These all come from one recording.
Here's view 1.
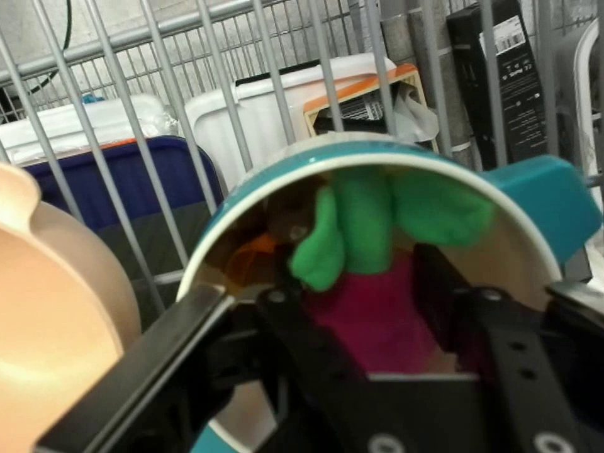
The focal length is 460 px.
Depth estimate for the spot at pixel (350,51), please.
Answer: Roughly 72.2 centimeters.
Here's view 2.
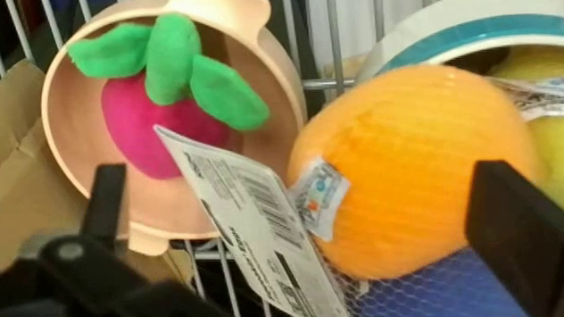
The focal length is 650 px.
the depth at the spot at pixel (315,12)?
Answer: Close to 72.8 centimeters.
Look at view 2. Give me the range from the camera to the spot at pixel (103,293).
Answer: Roughly 9.8 centimeters from the viewpoint.
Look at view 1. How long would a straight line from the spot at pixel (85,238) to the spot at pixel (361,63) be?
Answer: That's roughly 46.9 centimeters.
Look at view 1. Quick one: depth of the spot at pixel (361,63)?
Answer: The depth is 56.4 centimeters.
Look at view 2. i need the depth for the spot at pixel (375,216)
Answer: Approximately 21.5 centimeters.
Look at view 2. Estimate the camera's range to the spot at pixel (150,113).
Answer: The depth is 28.5 centimeters.
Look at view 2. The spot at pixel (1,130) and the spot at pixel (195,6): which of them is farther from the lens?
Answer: The spot at pixel (1,130) is deeper.
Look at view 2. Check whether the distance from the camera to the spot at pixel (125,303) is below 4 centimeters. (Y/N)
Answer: N.
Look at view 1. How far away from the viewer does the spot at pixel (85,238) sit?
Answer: The spot at pixel (85,238) sits about 16.9 centimeters away.
